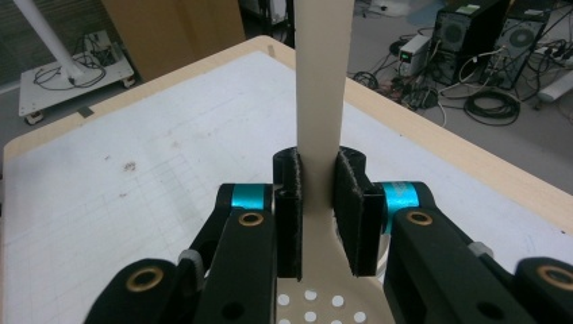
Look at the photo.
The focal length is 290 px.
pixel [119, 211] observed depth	38.2 cm
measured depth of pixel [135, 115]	53.4 cm
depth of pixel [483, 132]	127.8 cm
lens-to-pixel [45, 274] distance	33.2 cm
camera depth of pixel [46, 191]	42.6 cm
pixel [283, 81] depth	55.1 cm
